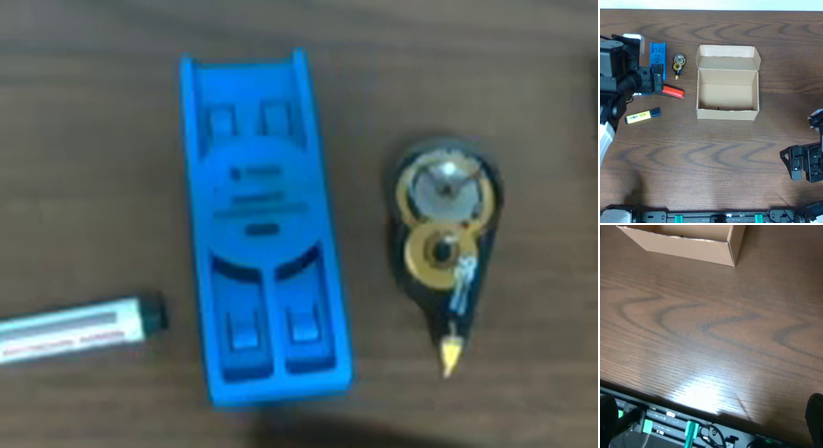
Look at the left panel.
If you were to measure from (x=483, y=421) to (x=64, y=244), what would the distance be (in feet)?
0.584

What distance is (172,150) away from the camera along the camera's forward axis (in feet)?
1.263

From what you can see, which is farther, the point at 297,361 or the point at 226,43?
the point at 226,43

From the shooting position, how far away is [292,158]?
0.353m

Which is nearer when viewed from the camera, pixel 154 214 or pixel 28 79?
pixel 154 214

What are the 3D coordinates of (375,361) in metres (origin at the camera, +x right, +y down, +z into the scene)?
(0.030, 0.053, 0.346)

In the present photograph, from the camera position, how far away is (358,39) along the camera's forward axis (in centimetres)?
40.8

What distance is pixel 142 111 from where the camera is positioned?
393mm

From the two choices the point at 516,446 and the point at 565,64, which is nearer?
the point at 516,446

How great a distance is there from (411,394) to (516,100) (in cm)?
14.3

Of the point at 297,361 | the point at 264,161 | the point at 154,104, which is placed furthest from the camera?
the point at 154,104

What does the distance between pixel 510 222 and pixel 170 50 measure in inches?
6.51

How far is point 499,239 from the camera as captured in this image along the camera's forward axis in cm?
36.8

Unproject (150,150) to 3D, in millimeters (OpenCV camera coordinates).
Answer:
(-60, -30, 385)

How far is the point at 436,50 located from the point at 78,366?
205 mm

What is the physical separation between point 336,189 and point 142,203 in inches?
3.10

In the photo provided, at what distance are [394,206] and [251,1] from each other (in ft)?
0.399

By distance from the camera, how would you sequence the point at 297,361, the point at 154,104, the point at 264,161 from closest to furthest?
the point at 297,361, the point at 264,161, the point at 154,104

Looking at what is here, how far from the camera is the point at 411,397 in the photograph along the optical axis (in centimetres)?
34.0

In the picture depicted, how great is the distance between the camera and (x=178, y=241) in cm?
36.7

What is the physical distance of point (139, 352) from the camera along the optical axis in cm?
34.8

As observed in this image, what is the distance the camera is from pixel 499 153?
38.5 cm

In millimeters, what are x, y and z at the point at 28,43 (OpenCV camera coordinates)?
(-115, -77, 407)
